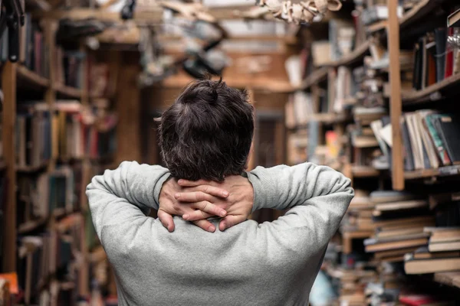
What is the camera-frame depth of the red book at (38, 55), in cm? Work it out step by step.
Edge pixels: (38, 30), (38, 73)
True span across the line of sight ~ 26.2 cm
Span in pixels = 73 - 30 = 43 px
Focal length ~ 550 px
Distance = focal length * true span / span in pixels = 550 * 26.2 / 43 = 335.1 cm
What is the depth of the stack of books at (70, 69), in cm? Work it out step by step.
Edge pixels: (70, 50), (70, 86)
True span across the line of sight ~ 28.7 cm
Span in pixels = 86 - 50 = 36 px
Distance = focal length * true span / span in pixels = 550 * 28.7 / 36 = 438.5 cm
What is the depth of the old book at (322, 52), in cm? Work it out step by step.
Edge pixels: (321, 41), (321, 66)
True span across the line of sight ~ 19.1 cm
Span in pixels = 66 - 41 = 25 px
Distance = focal length * true span / span in pixels = 550 * 19.1 / 25 = 420.2 cm
